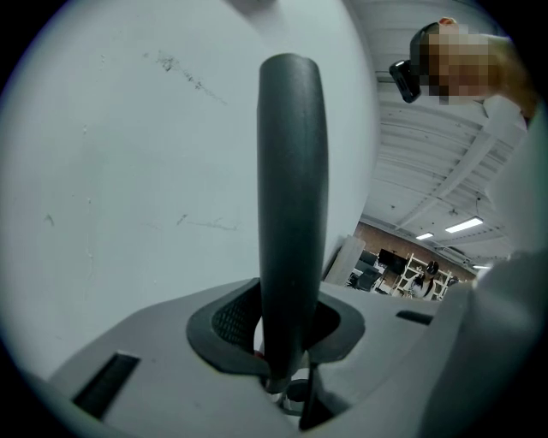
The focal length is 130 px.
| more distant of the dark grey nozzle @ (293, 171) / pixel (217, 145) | Pixel (217, 145) |
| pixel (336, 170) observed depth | 43.9 centimetres |
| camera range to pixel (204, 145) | 12.8 centimetres |
